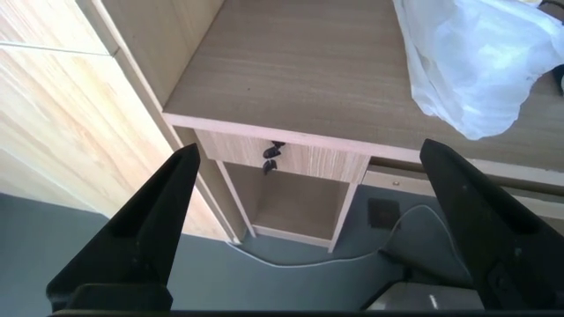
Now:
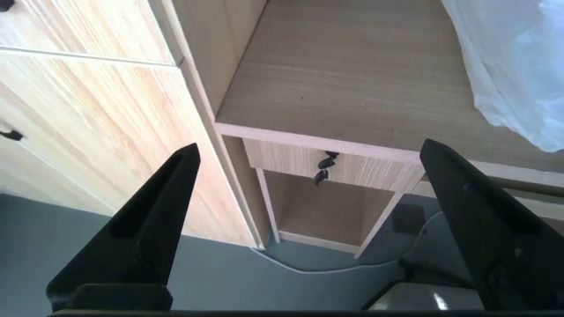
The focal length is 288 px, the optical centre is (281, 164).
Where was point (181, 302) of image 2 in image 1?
hidden
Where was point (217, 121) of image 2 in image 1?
[164, 111]
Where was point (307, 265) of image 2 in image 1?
[282, 259]
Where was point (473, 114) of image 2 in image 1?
[409, 104]
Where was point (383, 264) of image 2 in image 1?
[357, 258]
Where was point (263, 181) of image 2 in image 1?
[225, 174]
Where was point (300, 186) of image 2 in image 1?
[276, 181]
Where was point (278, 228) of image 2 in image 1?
[252, 222]
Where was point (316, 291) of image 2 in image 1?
[290, 285]
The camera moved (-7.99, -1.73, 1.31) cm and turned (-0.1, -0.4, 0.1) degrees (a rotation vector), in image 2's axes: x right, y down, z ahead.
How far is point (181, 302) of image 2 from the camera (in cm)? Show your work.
In image 1: hidden, so can't triangulate
Depth by eye: about 97.2 cm
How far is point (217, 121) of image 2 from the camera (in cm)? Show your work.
In image 1: (164, 111)
Lens distortion: small
Without the rotation = (164, 111) rotated by (0.1, 0.4, -0.1) degrees = (166, 111)
Parallax in x = 166 - 217 = -51 px
Pixels from centre = 166 - 281 = -115 px
Depth = (focal length * move right - pixels from centre * move ahead) / parallax = (288 * (-7.99) - (-115) * 1.31) / (-51) = (-2301.12 - (-150.65)) / (-51) = -2150.47 / (-51) = 42.2 cm
